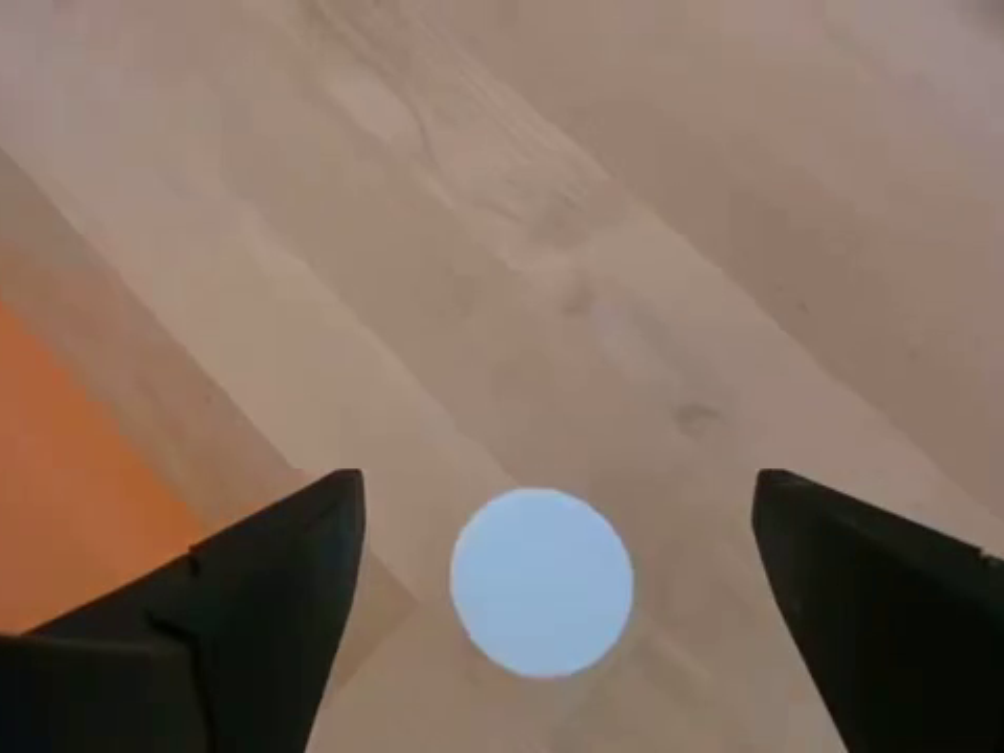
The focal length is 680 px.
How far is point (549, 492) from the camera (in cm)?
21.1
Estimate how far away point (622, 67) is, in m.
0.245
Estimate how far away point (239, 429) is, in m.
0.220
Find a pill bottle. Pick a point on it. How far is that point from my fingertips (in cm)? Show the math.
Where the fingertips would meet: pixel (560, 497), depth ~ 10.9 cm
Pill bottle: pixel (542, 580), depth ~ 20.4 cm
Forward = object depth - fingertip depth = 20.4 - 10.9 = 9.5 cm
Right of the fingertips ~ 0.4 cm
Down from the fingertips ~ 4.1 cm
Total distance = sqrt(forward**2 + right**2 + down**2) = sqrt(9.5**2 + 0.4**2 + 4.1**2) = 10.4 cm
